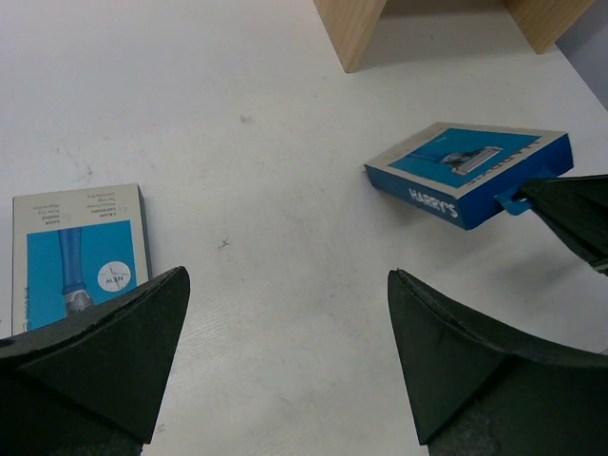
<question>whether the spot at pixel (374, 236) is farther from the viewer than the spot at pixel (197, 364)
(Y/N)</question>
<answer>Y</answer>
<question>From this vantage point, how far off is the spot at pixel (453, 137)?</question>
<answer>41.5 cm or so.</answer>
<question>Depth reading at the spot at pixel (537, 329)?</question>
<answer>45.8 cm.</answer>
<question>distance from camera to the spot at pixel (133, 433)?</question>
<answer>Roughly 10.1 cm.</answer>
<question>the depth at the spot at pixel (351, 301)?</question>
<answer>Close to 41.9 cm.</answer>
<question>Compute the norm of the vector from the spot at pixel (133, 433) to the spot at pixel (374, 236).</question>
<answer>Around 38.3 cm.</answer>
